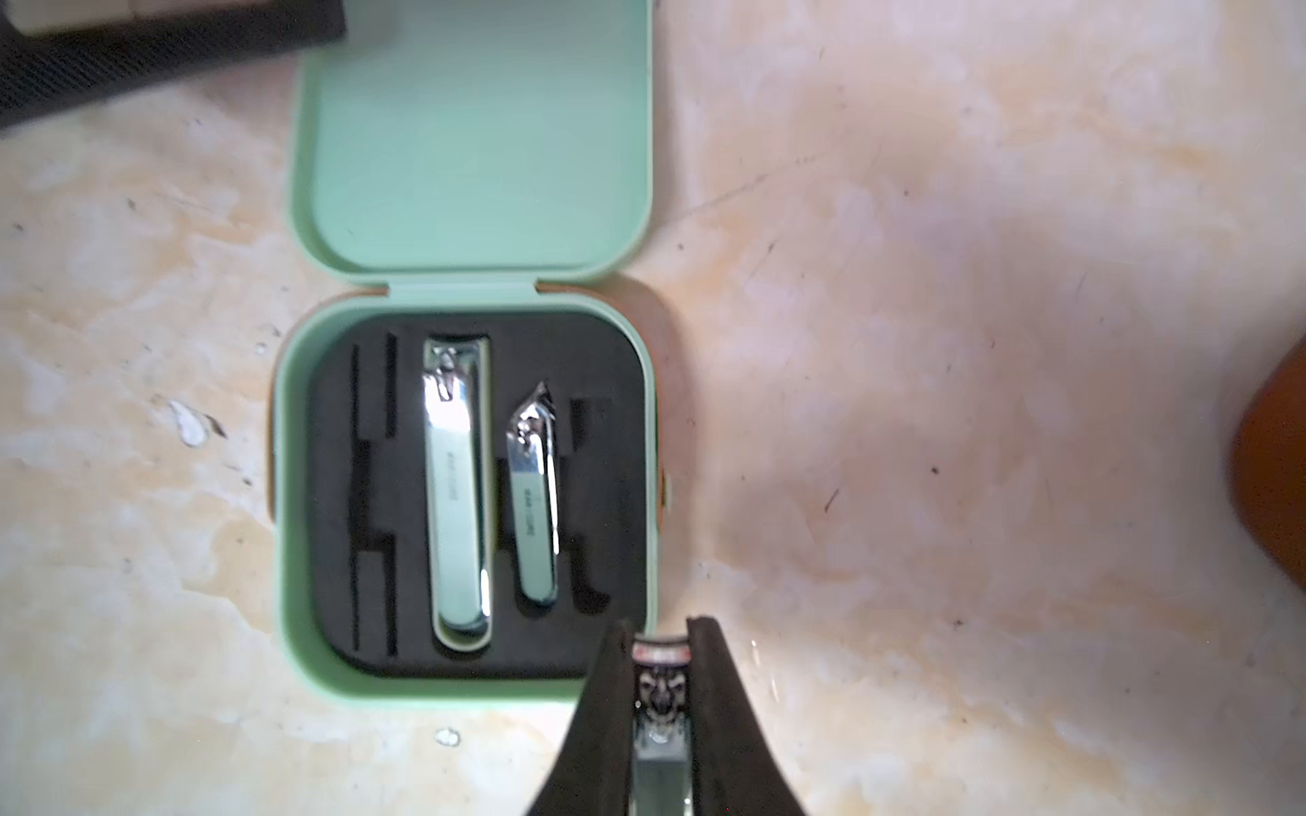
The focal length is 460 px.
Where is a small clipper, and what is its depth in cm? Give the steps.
Position in the image: (532, 460)
Edge pixels: (529, 395), (536, 603)
Apparent size = sqrt((536 - 529)^2 + (603 - 395)^2) = 208 px
Physical size ≈ 5.8 cm
Distance from the camera = focal length * physical size / apparent size = 460 * 5.8 / 208 = 12.8 cm
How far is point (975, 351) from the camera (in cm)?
14.7
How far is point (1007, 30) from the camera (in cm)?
15.1
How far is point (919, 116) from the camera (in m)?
0.15
